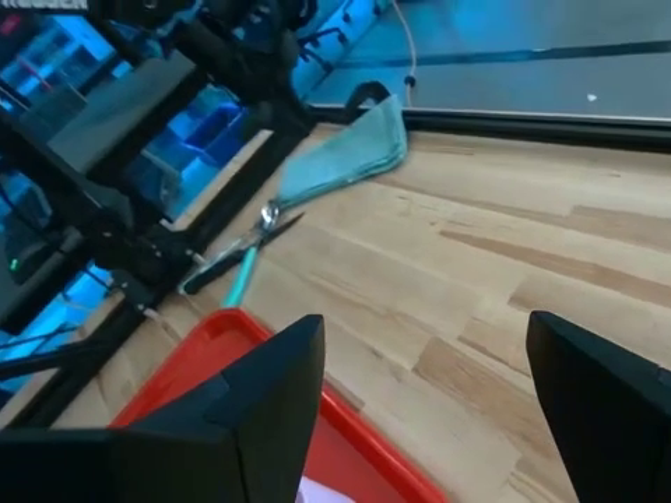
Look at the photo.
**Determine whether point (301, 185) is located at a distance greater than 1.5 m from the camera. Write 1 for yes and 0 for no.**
0

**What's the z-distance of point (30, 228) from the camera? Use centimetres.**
About 111.0 cm

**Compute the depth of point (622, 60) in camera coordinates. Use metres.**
About 1.750 m

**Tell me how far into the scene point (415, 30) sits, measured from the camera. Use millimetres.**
About 3106 mm

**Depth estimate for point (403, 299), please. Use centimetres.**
About 44.4 cm

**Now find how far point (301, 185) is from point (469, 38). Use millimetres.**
About 2404 mm

